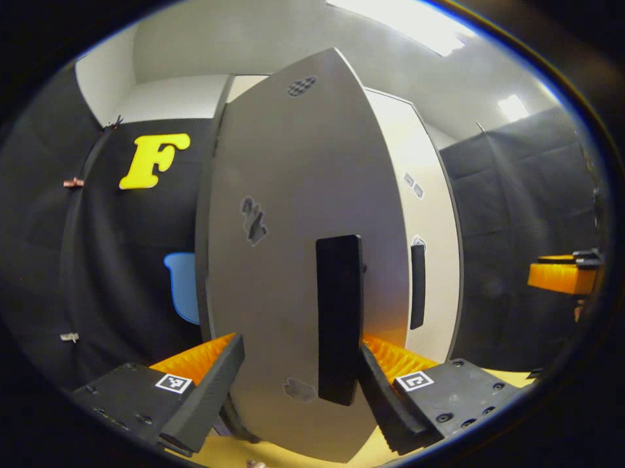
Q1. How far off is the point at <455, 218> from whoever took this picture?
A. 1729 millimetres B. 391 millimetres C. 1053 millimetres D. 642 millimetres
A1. B. 391 millimetres

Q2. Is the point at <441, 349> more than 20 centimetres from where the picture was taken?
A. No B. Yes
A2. B. Yes

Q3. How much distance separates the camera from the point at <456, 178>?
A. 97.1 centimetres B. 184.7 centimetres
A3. A. 97.1 centimetres

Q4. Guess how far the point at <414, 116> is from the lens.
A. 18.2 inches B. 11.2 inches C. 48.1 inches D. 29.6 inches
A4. A. 18.2 inches

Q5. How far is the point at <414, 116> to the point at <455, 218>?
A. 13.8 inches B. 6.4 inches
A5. A. 13.8 inches

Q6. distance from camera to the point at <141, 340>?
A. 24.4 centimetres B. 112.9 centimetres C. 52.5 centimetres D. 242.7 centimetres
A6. C. 52.5 centimetres

